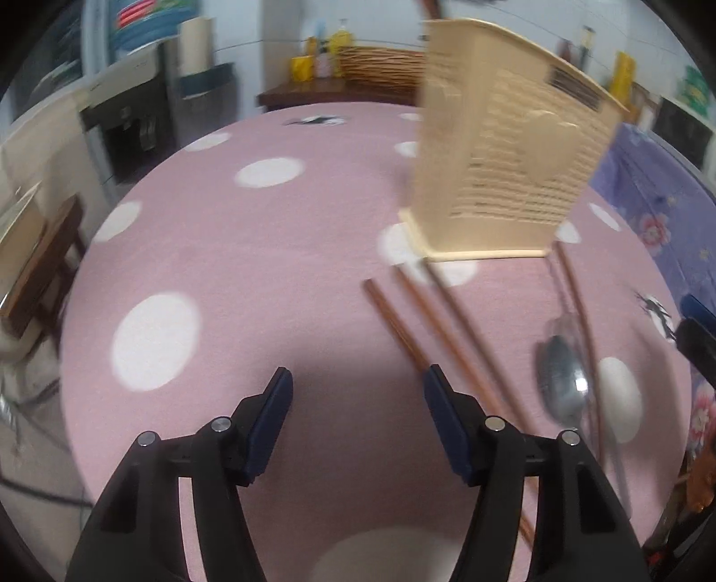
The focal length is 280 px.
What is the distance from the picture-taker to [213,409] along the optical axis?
0.11 m

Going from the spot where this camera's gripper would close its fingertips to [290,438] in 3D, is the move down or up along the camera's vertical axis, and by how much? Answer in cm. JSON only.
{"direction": "down", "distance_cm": 2.7}

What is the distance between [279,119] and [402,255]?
0.38 m

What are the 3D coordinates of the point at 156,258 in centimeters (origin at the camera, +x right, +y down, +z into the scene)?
(-15.9, -3.3, 17.1)

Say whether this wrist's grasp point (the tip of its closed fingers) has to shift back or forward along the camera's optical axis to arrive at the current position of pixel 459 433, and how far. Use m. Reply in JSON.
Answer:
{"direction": "back", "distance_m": 0.056}

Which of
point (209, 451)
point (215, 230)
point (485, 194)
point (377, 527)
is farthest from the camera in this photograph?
point (215, 230)

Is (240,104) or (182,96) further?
(240,104)

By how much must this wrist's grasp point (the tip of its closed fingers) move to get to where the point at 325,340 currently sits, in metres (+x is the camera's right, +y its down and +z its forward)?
(-0.017, -0.014, 0.011)

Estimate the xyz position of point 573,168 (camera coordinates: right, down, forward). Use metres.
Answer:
(0.146, -0.090, 0.127)

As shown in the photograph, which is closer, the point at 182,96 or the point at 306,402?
the point at 306,402

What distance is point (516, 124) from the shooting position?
104 millimetres

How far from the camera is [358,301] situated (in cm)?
15.9

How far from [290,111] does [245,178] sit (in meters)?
0.29

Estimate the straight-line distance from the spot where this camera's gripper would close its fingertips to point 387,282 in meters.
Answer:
0.06

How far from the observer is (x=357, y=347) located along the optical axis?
140mm

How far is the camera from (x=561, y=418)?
0.372 ft

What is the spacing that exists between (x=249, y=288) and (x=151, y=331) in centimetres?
7.2

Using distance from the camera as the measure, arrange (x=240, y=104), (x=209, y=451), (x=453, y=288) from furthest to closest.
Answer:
(x=240, y=104) > (x=453, y=288) > (x=209, y=451)

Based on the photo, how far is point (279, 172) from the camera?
25.3 cm

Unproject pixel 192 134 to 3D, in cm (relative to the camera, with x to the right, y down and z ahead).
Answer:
(-48.1, -48.1, 57.8)

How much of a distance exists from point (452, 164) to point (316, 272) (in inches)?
4.10

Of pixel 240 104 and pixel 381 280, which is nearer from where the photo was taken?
pixel 381 280

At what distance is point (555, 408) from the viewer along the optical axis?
116 millimetres

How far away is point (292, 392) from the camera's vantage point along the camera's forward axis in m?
0.12

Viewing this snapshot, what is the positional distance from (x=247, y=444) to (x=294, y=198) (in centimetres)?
20.3

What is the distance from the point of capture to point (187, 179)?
0.25 m

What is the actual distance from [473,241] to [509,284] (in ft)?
0.13
